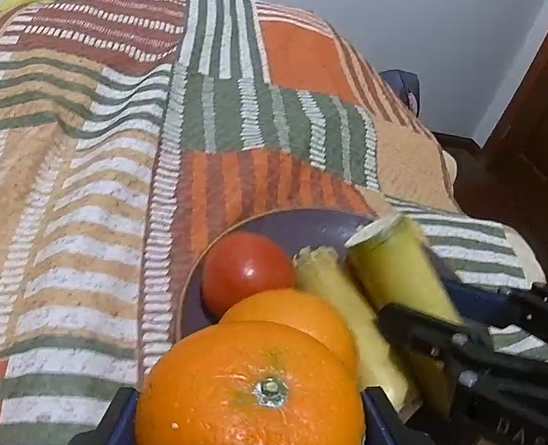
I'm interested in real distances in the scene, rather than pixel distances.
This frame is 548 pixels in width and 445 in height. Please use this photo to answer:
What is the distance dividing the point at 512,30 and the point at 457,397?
83.87 inches

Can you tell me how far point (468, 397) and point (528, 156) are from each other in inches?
82.97

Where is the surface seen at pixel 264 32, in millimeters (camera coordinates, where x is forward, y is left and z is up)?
(506, 9, 262)

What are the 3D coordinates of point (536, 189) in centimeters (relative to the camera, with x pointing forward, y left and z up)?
(173.6, -133.3, 22.4)

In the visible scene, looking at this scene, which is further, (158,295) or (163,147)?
(163,147)

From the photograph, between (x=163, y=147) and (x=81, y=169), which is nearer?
(x=81, y=169)

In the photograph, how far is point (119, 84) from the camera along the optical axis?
1.168ft

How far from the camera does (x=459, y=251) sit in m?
0.32

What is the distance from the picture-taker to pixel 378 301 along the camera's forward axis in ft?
0.67

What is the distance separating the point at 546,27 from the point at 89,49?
6.971ft

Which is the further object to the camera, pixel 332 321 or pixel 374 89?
pixel 374 89

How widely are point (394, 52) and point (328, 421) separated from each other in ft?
5.51

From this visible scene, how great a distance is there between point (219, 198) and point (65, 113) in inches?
6.24

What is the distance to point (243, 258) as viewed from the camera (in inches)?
7.89

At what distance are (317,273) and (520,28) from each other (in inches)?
83.64

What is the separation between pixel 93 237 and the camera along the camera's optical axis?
8.72 inches

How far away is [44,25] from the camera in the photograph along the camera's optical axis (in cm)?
34.0

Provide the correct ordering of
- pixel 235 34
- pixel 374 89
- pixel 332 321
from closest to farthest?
pixel 332 321
pixel 235 34
pixel 374 89

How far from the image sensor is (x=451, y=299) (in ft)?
0.66

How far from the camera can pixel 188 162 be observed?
309 millimetres

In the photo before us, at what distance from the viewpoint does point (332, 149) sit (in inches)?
14.86

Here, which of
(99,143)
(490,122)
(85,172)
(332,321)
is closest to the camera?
(332,321)

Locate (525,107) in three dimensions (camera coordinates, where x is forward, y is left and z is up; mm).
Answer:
(1744, -1299, 651)
